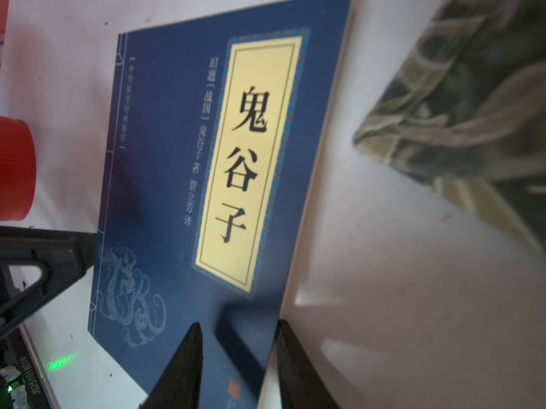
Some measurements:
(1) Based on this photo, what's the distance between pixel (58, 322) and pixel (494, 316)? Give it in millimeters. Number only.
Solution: 283
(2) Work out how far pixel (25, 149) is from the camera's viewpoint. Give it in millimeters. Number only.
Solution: 187
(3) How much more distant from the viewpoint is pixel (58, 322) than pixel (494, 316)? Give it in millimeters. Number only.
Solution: 107
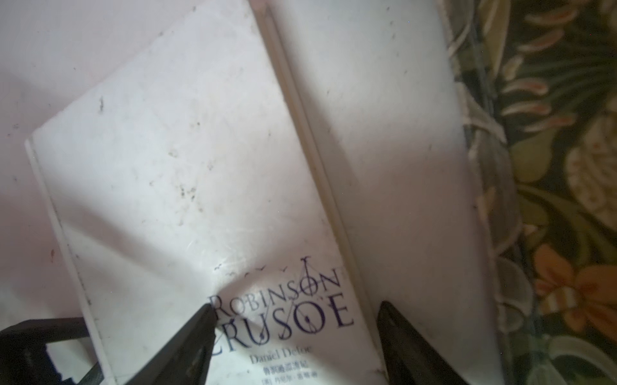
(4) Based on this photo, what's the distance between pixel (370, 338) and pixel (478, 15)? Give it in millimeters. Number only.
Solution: 113
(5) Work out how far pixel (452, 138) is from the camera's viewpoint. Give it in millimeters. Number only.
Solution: 82
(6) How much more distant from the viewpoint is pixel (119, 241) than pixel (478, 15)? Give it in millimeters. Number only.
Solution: 39
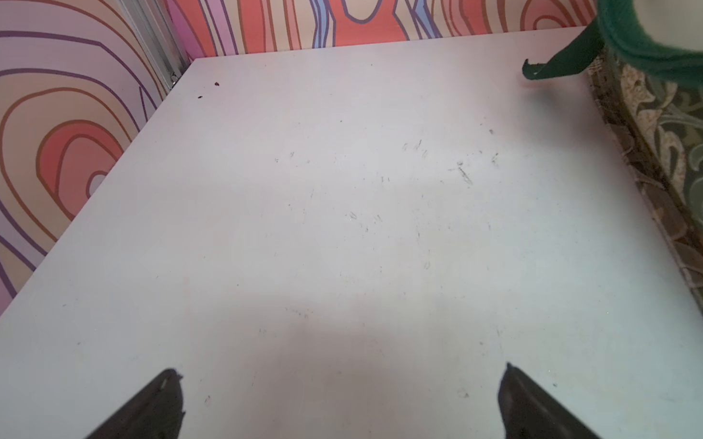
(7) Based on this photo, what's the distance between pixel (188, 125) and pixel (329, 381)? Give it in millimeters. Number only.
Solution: 272
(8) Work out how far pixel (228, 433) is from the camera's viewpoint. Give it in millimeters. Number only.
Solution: 157
